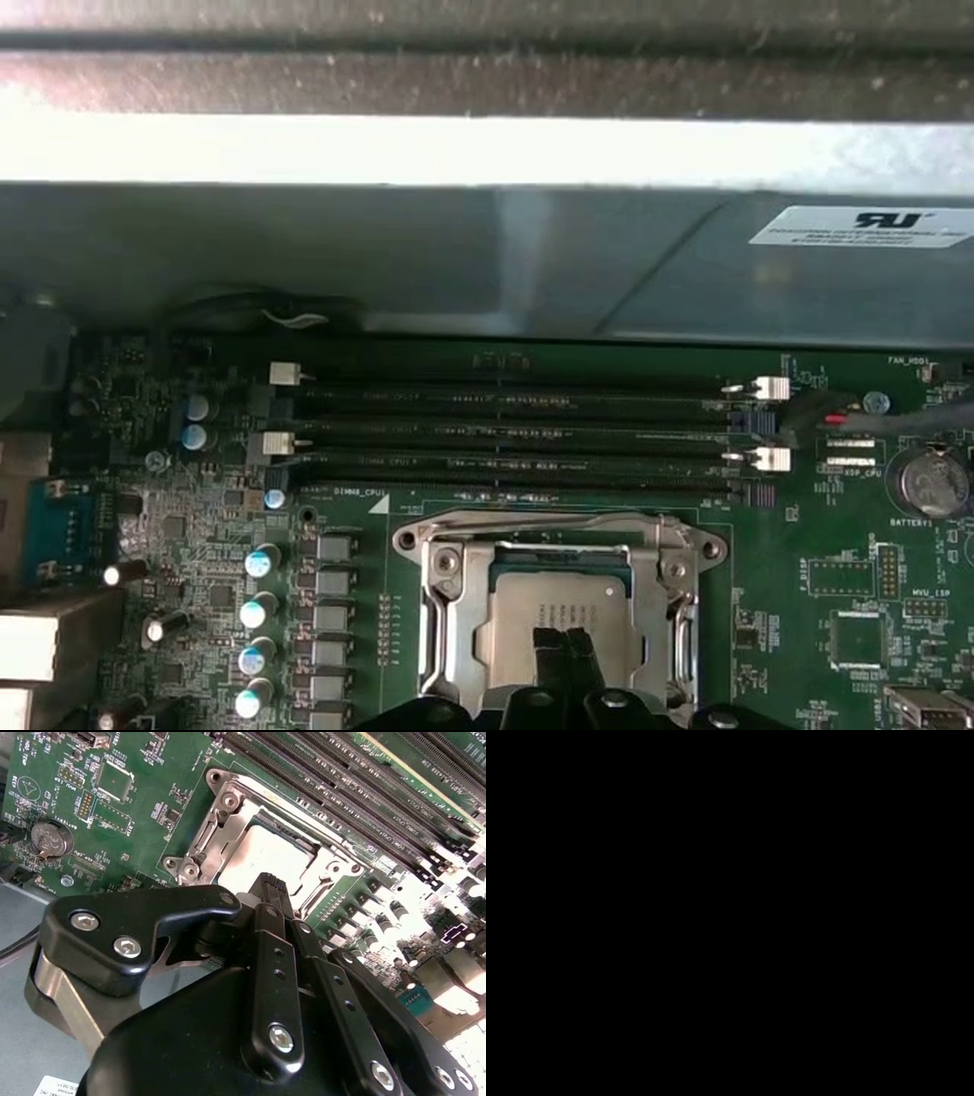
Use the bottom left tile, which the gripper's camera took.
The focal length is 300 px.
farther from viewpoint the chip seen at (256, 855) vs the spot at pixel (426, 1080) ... chip seen at (256, 855)
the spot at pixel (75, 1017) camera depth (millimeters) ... 69
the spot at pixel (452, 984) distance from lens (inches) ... 7.3
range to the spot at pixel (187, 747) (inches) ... 5.8
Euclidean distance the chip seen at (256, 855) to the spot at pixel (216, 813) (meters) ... 0.031
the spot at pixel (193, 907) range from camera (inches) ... 4.0
